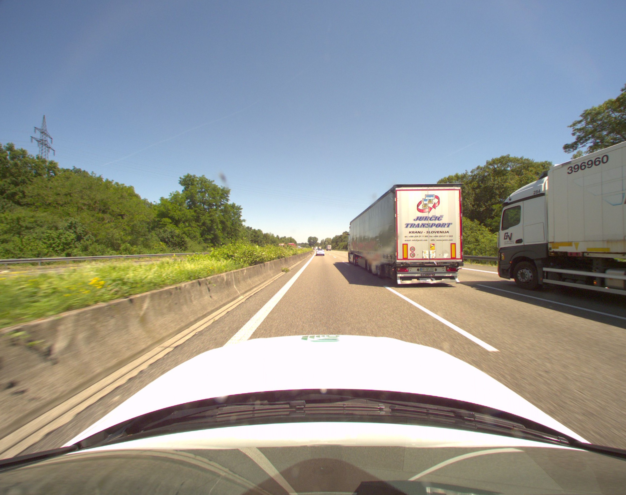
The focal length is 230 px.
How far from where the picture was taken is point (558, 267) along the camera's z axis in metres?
7.06

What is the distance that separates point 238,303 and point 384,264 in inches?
267

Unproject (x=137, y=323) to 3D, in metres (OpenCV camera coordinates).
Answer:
(-2.78, 1.18, 3.62)

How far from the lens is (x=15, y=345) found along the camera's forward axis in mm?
1979

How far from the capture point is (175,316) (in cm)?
441

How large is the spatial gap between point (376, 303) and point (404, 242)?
2582 millimetres

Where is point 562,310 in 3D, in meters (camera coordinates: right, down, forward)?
(5.67, 1.47, 5.42)

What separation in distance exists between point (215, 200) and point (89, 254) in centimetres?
3250

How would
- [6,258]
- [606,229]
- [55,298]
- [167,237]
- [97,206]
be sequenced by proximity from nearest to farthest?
[55,298]
[606,229]
[6,258]
[97,206]
[167,237]

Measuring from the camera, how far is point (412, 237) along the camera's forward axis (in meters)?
7.76

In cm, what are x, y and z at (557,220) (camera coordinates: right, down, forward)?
(723, -75, 705)

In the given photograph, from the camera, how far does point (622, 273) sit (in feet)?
18.3

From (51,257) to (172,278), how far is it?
87.9ft

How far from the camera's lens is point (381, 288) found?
8576mm

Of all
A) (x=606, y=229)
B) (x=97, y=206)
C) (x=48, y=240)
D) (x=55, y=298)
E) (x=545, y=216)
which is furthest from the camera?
(x=97, y=206)

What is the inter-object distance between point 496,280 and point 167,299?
12.3 metres

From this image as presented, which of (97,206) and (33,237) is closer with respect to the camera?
(33,237)

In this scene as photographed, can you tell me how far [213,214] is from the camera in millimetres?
54028

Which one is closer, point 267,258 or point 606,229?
point 606,229

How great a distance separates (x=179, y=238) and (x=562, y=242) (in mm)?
49463

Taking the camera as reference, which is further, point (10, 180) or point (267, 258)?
point (10, 180)

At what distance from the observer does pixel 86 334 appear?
2.82m

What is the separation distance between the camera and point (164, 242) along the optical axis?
43.3m
